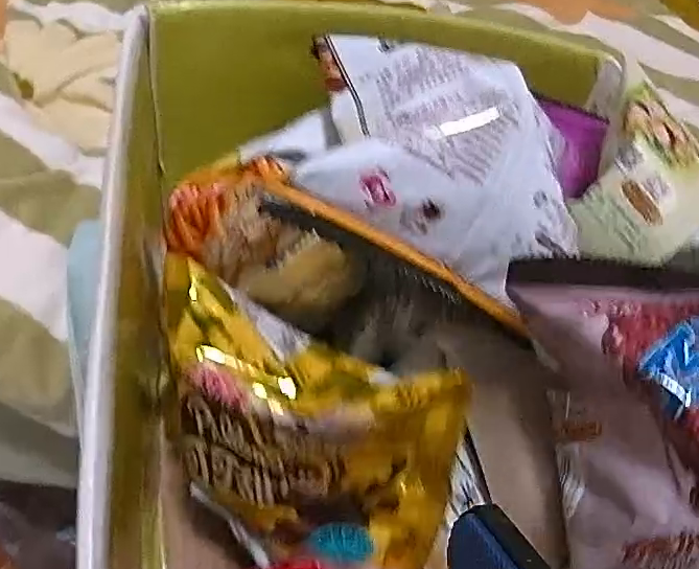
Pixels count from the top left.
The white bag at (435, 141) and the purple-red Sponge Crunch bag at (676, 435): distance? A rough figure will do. Estimated: 0.12 metres.
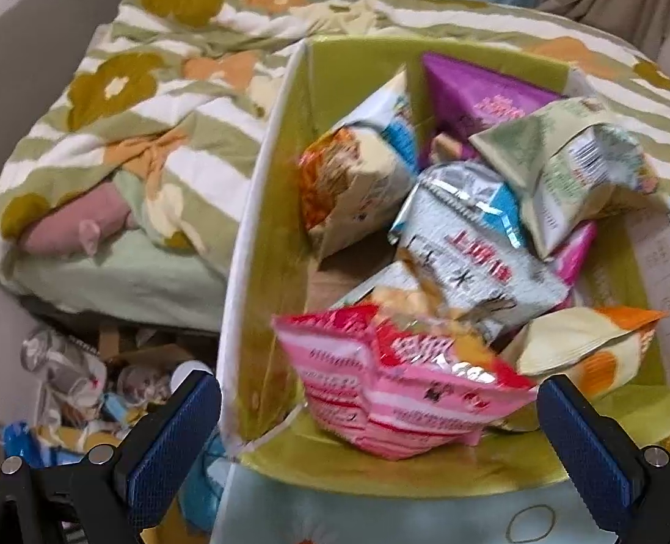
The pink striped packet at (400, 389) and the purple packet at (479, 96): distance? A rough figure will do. Estimated: 0.24 metres.
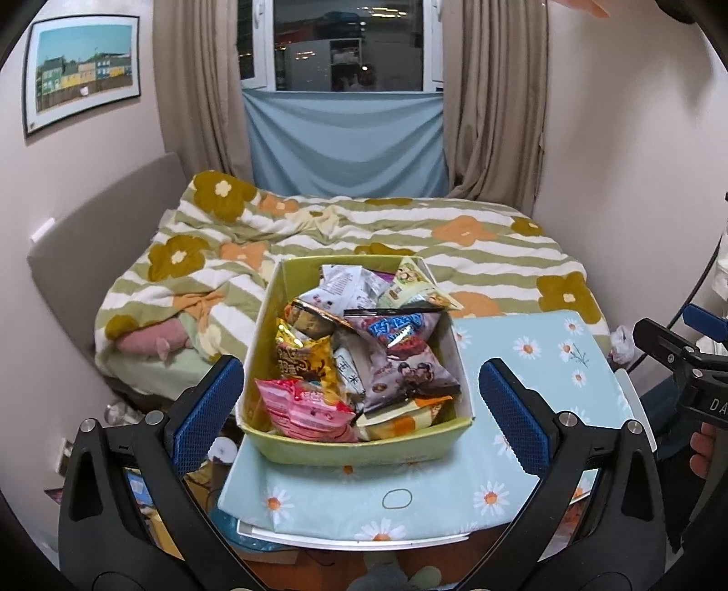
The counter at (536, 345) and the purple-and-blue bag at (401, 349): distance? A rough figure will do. Estimated: 0.36 metres.
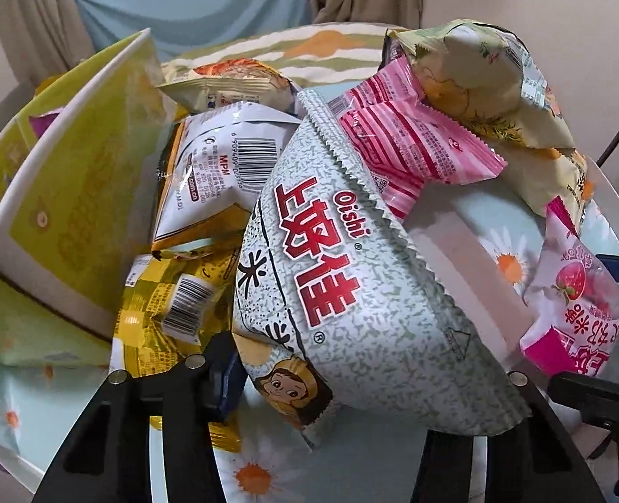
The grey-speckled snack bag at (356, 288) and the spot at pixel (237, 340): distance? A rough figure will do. Estimated: 0.05 metres.
